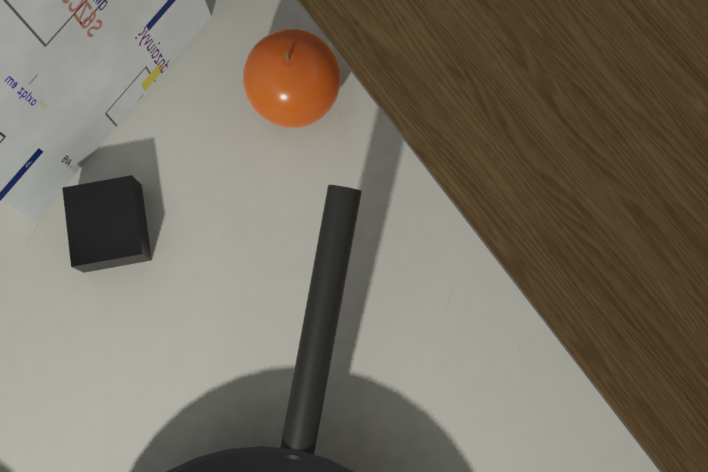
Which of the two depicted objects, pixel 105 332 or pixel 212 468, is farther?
pixel 105 332

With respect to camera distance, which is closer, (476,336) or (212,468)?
(212,468)

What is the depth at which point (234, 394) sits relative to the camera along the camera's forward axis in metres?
0.531

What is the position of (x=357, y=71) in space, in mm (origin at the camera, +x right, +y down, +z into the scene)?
(6, -302, 1426)

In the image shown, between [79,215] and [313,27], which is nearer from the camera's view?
[79,215]

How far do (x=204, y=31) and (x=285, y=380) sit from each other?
0.269 m

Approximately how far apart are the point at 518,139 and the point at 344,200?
97.6cm

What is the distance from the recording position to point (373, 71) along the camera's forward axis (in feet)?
4.678

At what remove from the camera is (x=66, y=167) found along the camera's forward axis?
0.545 meters

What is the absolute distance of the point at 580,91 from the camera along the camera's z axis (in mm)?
1416

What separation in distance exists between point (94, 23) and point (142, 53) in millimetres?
71

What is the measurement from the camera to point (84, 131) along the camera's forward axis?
1.759ft

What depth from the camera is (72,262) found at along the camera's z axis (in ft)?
1.723

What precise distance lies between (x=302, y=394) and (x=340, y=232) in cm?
10.4

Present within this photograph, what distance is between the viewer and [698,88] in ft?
4.644

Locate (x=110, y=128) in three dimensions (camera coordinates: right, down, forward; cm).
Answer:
(-17.8, -7.8, 56.4)

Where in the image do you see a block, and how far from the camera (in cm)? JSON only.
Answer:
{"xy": [106, 224], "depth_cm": 53.0}

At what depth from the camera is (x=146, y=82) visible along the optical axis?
0.567m
